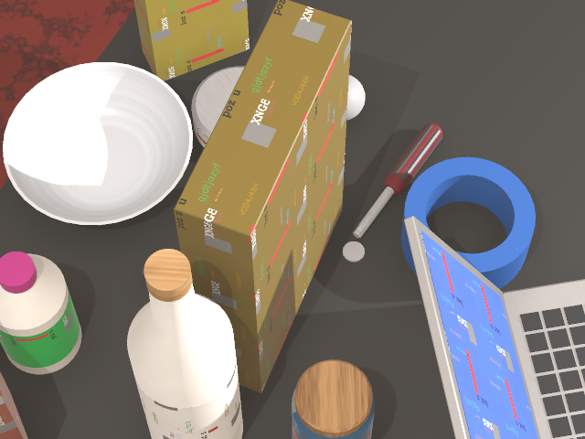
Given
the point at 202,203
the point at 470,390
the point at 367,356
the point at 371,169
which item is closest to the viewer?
the point at 202,203

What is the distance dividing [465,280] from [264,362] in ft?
0.575

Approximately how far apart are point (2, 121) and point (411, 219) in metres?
1.269

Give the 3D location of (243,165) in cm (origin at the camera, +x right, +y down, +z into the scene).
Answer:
(-3.3, -3.6, 97.9)

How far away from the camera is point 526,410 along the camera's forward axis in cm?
116.7

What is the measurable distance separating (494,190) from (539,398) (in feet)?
0.609

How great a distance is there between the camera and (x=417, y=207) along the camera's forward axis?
123.7cm

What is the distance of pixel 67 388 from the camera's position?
1.213 meters

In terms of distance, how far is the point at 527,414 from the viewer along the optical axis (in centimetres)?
116.6

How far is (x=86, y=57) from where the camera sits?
2.277 metres

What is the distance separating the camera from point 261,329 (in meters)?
1.109

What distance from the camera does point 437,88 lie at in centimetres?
134.9

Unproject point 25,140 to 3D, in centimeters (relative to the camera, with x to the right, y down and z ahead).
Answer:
(-24.0, -7.1, 129.8)

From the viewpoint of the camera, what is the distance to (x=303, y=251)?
1.168m

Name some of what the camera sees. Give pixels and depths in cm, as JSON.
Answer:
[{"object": "screwdriver", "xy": [404, 171], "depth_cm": 128.7}, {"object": "bowl", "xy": [98, 144], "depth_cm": 131.9}]

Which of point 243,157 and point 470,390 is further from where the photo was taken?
point 470,390

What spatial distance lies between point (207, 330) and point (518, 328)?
0.336 meters

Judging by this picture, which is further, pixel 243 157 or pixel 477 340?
pixel 477 340
